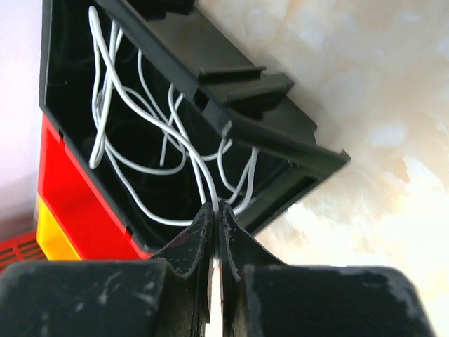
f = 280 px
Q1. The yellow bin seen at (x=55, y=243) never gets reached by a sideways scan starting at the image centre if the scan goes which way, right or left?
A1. Right.

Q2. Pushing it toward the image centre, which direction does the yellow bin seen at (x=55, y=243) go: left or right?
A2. Right.

